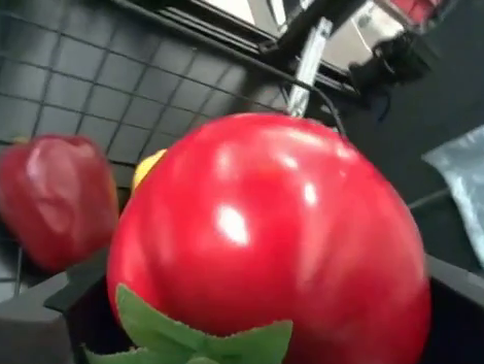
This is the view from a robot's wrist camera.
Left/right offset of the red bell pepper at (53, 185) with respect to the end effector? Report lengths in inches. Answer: 4 inches to the left.
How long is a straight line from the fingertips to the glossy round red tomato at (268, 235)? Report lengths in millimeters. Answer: 53 millimeters.
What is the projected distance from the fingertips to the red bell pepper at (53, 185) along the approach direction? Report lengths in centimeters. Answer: 9 centimeters.
